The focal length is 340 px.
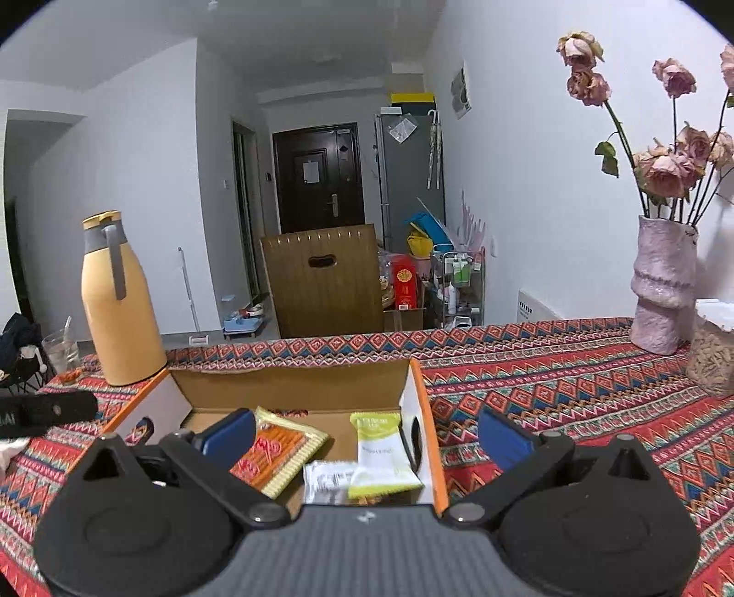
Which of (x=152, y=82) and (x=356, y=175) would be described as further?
(x=356, y=175)

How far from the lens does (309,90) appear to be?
3.580 meters

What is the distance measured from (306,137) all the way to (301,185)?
70.2 centimetres

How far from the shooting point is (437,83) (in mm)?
2292

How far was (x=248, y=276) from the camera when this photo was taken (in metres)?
3.468

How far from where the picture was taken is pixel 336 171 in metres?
4.301

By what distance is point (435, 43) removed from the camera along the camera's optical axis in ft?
6.749

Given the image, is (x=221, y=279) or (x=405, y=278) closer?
(x=405, y=278)

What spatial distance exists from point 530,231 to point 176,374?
1347 millimetres

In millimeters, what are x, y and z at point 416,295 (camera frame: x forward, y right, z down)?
(1909, 273, -202)

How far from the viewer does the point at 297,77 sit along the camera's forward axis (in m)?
3.332

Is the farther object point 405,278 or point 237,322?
point 237,322

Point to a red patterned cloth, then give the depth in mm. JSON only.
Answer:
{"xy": [574, 381], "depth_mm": 416}

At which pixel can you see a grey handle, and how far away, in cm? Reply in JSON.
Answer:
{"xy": [117, 264], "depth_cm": 42.6}

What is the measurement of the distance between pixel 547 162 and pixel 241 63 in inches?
134.12

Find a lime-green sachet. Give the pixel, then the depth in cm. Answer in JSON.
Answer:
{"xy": [381, 453], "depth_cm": 28.3}

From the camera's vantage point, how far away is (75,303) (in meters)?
2.576

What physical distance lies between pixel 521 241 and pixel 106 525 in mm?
1569

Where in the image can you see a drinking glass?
[62,354]

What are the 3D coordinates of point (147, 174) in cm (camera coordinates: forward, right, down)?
(220.0, -185.1, -131.3)

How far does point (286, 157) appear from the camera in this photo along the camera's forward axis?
4.196 meters

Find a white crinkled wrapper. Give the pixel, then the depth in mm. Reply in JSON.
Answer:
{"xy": [328, 480], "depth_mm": 273}
